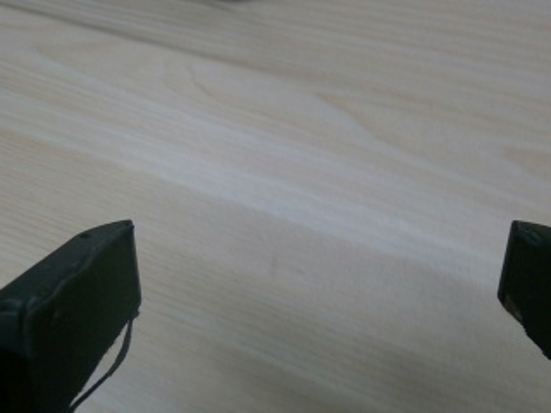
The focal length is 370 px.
- the point at <543, 155> to the point at <123, 59> dist (cm): 21.2
- camera distance the point at <286, 129> minus the point at <202, 388> (cm): 5.4
- the point at <111, 67> depth value (cm): 20.0
- closer one (the point at <123, 59>, the point at <209, 267>): point at <209, 267>
